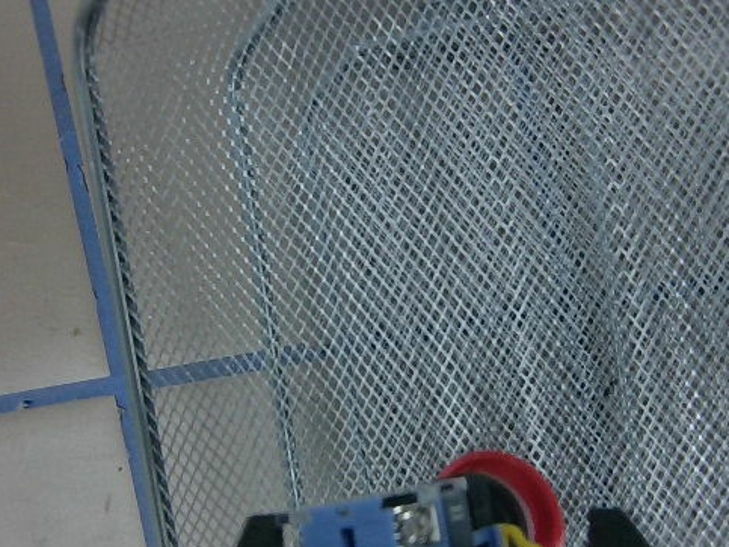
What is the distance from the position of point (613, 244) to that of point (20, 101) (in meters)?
0.31

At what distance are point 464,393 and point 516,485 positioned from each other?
0.12 meters

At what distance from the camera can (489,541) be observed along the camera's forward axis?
0.527ft

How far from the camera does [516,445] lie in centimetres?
31.1

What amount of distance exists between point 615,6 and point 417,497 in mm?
231

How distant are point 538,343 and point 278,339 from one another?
0.13 m

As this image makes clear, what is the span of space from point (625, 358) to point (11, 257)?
0.32m

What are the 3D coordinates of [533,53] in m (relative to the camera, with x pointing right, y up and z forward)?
(0.072, 0.093, 0.295)

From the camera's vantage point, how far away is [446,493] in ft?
0.51

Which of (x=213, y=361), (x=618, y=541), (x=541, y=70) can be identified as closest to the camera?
(x=618, y=541)

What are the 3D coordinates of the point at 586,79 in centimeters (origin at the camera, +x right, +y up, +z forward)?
(9.4, 8.3, 29.5)

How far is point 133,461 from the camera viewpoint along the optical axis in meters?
0.38

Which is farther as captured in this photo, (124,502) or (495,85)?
(124,502)

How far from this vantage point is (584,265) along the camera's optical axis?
0.988 ft

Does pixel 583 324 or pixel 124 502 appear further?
pixel 124 502

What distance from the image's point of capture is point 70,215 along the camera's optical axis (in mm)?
379

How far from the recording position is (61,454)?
38.8 centimetres

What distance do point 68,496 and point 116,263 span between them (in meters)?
0.24

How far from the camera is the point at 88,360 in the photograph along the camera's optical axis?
38.2 centimetres

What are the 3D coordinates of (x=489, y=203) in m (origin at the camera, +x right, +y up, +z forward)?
(0.055, 0.031, 0.303)

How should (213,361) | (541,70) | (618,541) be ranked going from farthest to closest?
(213,361)
(541,70)
(618,541)

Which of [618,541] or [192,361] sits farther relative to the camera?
[192,361]

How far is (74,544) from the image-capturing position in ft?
1.28
